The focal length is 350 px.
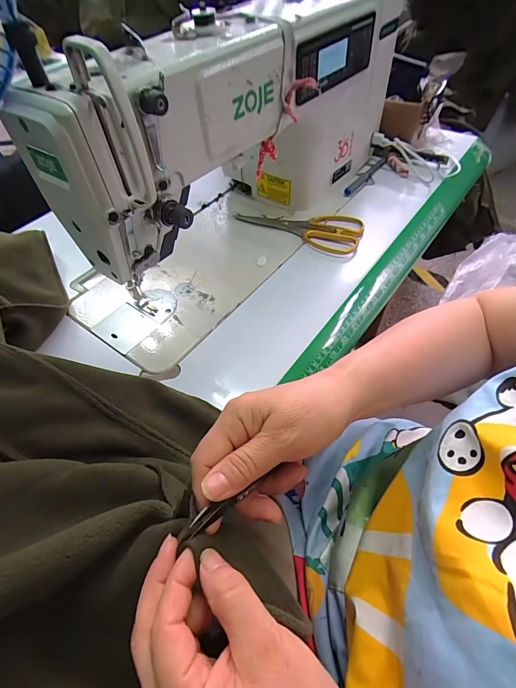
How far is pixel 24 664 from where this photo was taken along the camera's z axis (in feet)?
0.608

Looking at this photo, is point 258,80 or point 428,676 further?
point 258,80

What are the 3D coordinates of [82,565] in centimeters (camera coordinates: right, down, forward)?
(-10.3, 13.0, 19.8)

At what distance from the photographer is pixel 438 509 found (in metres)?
0.222

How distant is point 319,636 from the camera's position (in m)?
0.307

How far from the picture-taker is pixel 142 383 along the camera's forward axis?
0.311 metres

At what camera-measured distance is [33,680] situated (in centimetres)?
18.7

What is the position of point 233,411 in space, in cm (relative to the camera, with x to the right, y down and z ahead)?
(-1.6, 4.3, 21.7)

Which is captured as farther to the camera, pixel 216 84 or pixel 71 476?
pixel 216 84

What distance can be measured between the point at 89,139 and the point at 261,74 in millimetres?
187

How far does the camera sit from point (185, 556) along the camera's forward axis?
188mm

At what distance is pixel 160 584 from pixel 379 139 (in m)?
0.672

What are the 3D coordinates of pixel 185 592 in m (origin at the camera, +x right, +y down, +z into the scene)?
(-0.038, 0.130, 0.177)

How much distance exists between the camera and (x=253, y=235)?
499 millimetres

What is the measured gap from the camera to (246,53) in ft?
1.031

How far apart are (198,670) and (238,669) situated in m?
0.018

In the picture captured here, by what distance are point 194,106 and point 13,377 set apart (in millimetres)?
261

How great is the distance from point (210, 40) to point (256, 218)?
232 millimetres

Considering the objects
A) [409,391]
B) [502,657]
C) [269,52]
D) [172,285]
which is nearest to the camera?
[502,657]

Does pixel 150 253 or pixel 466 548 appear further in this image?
pixel 150 253

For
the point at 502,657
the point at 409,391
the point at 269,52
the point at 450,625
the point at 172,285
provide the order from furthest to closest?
the point at 172,285, the point at 269,52, the point at 409,391, the point at 450,625, the point at 502,657

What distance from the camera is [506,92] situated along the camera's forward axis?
182.1 cm

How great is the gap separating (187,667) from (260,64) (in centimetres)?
44.3
